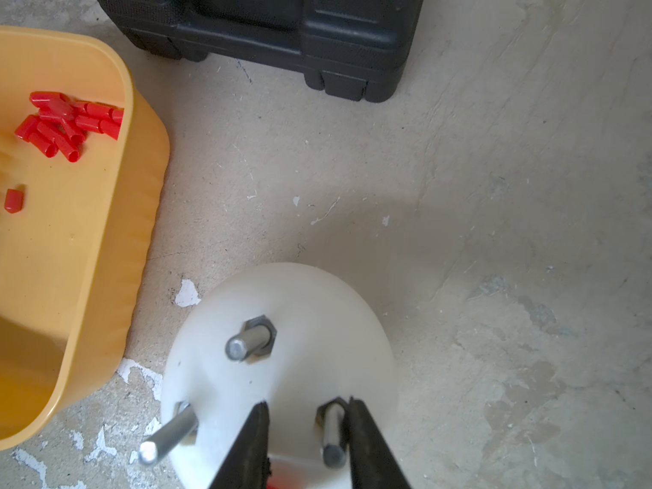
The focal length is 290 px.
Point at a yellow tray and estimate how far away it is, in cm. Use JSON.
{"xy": [19, 287], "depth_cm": 24.1}
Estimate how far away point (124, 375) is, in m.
0.23
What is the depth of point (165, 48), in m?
0.24
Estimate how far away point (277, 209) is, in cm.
23.0
